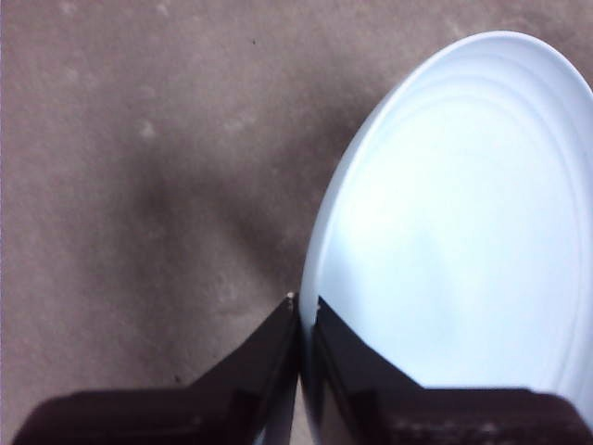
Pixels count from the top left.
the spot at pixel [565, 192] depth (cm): 21.7
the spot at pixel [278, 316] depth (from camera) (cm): 11.2
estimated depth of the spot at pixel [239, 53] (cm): 39.6
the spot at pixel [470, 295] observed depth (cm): 19.1
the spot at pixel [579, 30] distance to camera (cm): 46.6
